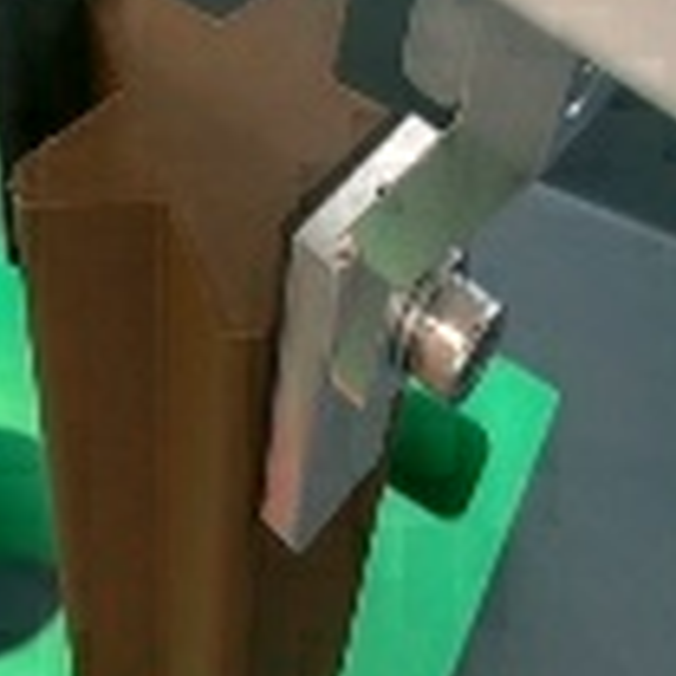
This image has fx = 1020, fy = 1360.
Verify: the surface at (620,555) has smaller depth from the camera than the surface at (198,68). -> no
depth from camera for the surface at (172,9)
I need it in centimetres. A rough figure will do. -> roughly 15 centimeters
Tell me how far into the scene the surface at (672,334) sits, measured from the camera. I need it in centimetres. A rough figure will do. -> roughly 38 centimeters
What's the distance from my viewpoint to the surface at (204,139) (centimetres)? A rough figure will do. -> roughly 13 centimeters
